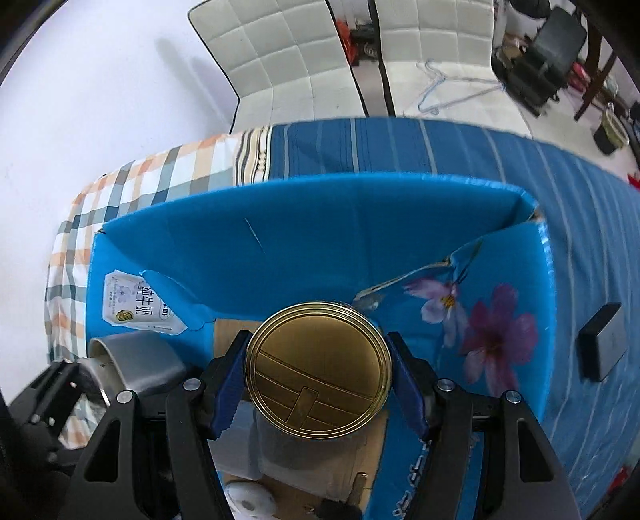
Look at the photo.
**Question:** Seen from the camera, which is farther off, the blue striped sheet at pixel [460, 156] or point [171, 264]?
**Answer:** the blue striped sheet at pixel [460, 156]

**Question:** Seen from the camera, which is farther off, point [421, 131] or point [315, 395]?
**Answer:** point [421, 131]

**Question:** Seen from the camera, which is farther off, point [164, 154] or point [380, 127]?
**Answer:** point [164, 154]

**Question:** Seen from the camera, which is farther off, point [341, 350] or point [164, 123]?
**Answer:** point [164, 123]

